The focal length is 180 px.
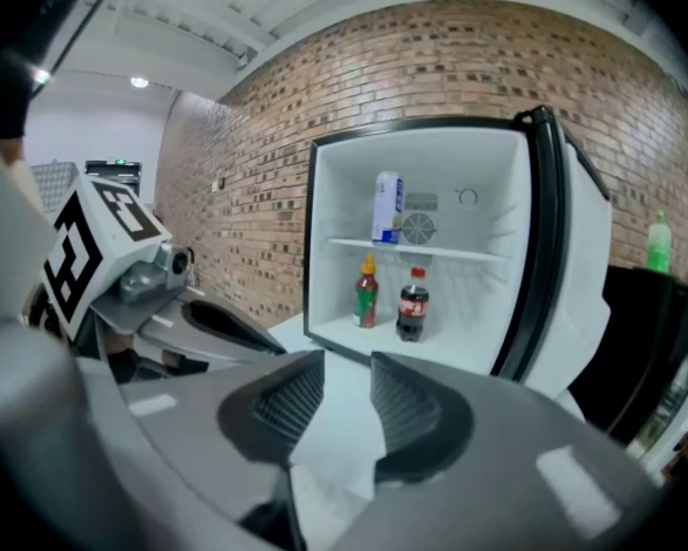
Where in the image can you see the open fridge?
(484, 185)

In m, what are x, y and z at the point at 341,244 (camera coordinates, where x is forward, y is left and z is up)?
(0.453, 0.006, 0.081)

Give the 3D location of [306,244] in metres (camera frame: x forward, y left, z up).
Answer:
(0.378, 0.082, 0.068)

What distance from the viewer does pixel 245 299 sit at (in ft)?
4.22

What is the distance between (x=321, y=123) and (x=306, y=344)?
0.97 metres

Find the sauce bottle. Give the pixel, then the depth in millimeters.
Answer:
(367, 292), 402 millimeters

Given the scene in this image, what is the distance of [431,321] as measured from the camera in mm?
458

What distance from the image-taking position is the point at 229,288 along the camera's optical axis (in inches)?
55.43

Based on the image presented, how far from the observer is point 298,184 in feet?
2.76

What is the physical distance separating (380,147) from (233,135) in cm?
157.1

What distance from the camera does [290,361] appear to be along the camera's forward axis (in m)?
0.09

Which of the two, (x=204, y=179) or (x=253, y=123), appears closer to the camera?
(x=253, y=123)

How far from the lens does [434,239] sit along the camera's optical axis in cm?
42.5

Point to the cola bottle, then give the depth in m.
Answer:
(413, 305), 0.340 m

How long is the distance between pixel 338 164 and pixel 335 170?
0.01m

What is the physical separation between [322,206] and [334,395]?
38.4cm

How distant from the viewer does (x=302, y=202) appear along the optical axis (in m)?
0.85

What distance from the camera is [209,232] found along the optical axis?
147.1 cm

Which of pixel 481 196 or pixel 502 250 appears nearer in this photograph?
pixel 502 250

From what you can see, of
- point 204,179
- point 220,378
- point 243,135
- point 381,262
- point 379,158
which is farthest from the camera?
point 204,179
